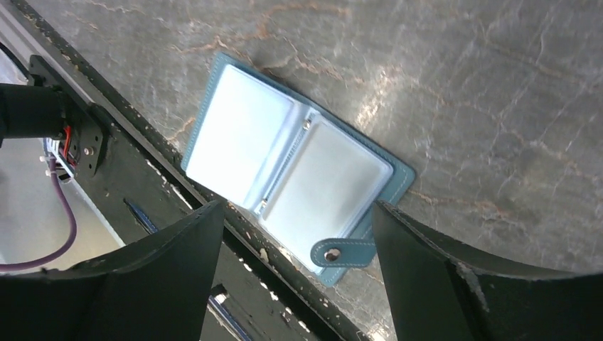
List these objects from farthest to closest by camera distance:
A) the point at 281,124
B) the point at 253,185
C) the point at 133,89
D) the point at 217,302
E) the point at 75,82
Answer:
the point at 75,82 > the point at 133,89 > the point at 217,302 > the point at 253,185 > the point at 281,124

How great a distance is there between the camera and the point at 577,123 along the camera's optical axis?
0.142m

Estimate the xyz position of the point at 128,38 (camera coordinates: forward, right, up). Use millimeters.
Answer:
(314, -177, 137)

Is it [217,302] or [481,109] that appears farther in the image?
[217,302]

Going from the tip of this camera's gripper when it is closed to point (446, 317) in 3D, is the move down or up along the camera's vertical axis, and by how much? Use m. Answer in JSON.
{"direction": "down", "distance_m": 0.019}

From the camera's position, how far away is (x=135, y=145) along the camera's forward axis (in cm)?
33.2

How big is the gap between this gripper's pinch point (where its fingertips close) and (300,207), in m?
0.066

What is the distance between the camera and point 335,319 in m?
0.232

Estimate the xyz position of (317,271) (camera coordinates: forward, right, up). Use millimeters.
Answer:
(217, 12, -70)

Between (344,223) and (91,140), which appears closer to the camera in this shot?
(344,223)

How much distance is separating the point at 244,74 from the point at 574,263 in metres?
0.211

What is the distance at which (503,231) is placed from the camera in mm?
163

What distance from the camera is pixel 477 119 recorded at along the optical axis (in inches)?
6.40

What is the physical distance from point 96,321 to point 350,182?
155 mm

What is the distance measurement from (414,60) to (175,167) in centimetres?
24.3

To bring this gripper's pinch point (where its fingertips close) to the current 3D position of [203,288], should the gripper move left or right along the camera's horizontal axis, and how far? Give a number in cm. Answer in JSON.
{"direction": "left", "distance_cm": 3.6}

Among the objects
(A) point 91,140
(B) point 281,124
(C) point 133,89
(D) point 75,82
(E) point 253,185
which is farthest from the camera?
(D) point 75,82

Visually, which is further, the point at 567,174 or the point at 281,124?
the point at 281,124

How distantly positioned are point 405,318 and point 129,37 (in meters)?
0.352

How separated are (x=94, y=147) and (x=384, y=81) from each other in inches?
13.36

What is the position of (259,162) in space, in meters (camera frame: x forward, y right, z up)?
(0.225, -0.029, 0.007)

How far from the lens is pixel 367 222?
7.62 inches

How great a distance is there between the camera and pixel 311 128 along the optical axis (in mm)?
204

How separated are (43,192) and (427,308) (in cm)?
57.9

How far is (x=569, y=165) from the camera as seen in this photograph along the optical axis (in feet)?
0.477

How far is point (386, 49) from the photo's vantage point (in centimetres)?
18.3

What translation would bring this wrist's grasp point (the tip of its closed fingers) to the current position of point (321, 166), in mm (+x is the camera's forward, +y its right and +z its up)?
(54, 16, 20)
